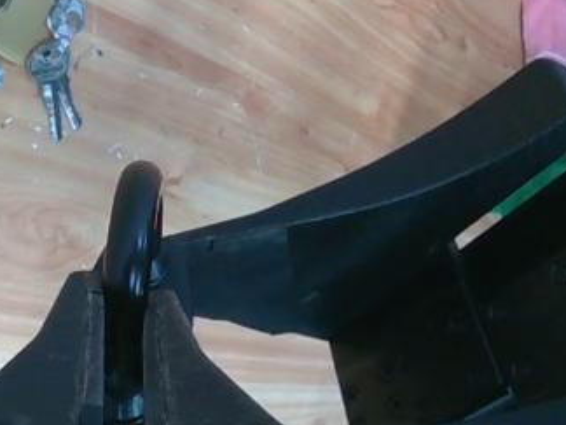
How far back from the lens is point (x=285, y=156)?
About 45.8 centimeters.
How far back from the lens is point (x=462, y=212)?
About 19.0 centimeters.
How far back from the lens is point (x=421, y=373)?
About 19.8 centimeters.
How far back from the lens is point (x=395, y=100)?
About 53.5 centimeters.
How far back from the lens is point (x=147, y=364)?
About 10.1 centimeters.
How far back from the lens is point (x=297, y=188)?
About 47.4 centimeters.
